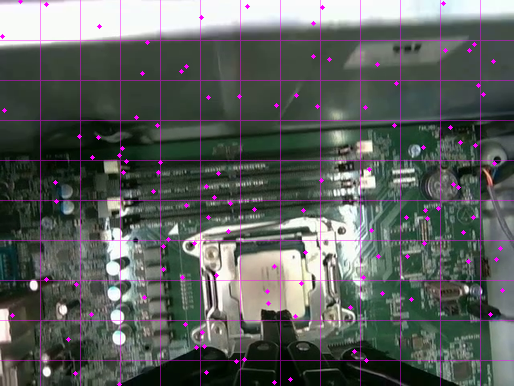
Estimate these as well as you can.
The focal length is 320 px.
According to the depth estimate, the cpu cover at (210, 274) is 19.0 cm from the camera.
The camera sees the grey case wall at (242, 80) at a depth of 10.5 cm.
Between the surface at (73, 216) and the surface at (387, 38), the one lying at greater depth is the surface at (73, 216).
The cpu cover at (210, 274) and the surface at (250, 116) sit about 9.5 cm from each other.
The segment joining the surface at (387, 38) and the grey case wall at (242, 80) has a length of 4.6 cm.
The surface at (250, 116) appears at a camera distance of 15.5 cm.
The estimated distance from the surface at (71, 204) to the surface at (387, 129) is 19.7 cm.
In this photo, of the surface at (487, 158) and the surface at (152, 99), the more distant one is the surface at (487, 158).
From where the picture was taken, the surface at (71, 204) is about 18.1 cm away.
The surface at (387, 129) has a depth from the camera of 20.2 cm.
